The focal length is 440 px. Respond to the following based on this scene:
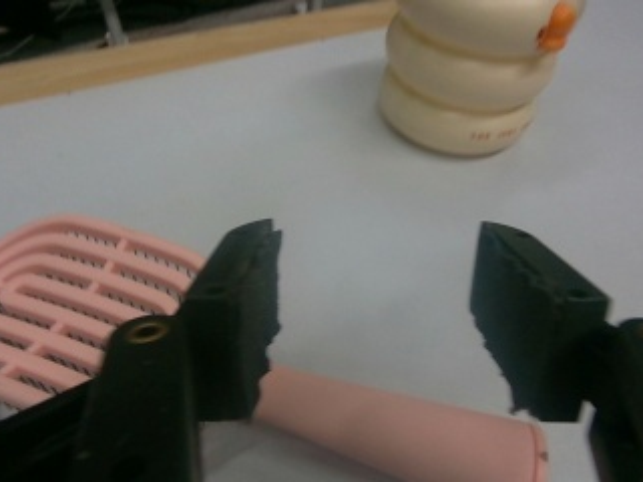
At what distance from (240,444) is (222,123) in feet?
0.659

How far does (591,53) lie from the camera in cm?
38.0

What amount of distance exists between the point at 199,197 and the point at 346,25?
277 mm

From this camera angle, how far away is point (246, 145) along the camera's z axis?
0.273 m

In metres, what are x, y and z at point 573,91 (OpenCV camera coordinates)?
(0.200, -0.119, 0.337)

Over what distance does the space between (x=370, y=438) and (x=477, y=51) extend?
193mm

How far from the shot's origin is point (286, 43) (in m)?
0.385

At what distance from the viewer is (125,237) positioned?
6.90 inches

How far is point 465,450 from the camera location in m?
0.130

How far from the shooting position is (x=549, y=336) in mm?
72

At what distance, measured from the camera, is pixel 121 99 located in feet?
0.984

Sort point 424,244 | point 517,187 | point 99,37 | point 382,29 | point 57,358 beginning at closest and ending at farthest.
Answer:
point 57,358, point 424,244, point 517,187, point 382,29, point 99,37

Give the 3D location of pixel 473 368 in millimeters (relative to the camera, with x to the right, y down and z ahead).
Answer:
(64, 54, 182)

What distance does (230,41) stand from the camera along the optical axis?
0.393m

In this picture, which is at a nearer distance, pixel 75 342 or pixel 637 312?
pixel 75 342

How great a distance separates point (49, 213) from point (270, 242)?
18.7cm

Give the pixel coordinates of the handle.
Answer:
(392, 422)

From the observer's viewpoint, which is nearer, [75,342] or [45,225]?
[75,342]
